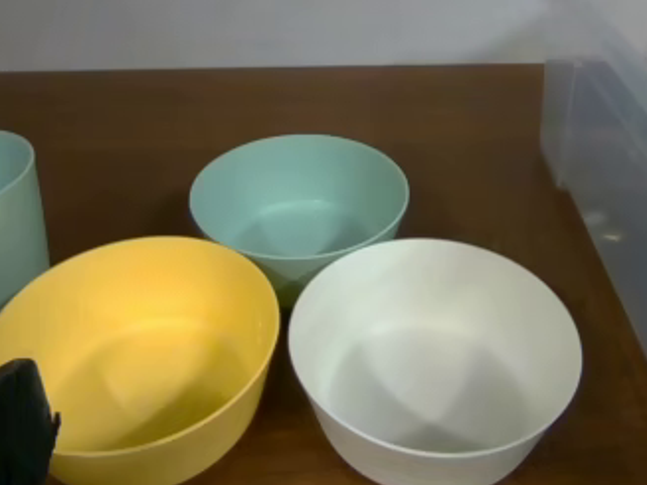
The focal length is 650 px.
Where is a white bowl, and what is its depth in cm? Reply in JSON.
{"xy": [434, 343], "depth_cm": 31.7}
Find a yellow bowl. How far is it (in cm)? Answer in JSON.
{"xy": [145, 321], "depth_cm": 32.2}
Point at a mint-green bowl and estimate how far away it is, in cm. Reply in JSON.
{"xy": [303, 194], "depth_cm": 41.6}
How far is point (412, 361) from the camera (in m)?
0.309
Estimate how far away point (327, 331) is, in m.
0.297
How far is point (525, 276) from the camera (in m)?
0.297
